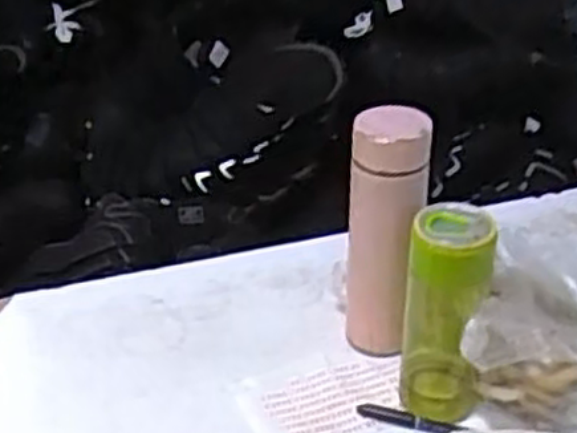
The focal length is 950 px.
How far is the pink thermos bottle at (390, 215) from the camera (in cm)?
84.4
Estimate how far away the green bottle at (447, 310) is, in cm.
77.8
